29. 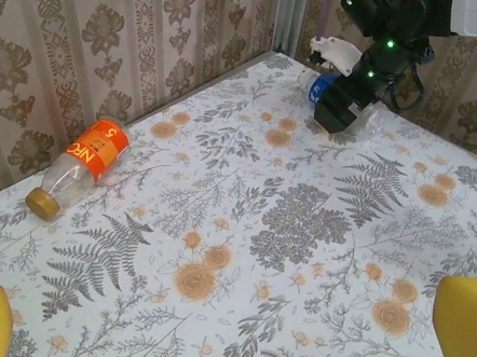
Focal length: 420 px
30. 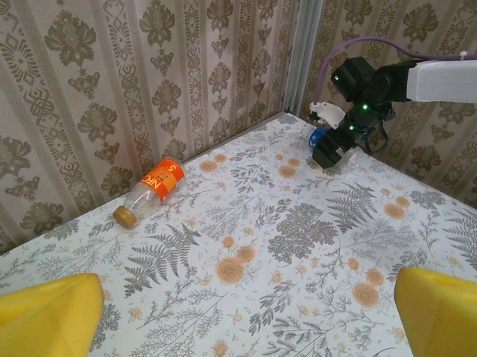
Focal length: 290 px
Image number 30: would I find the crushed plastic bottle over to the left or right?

left

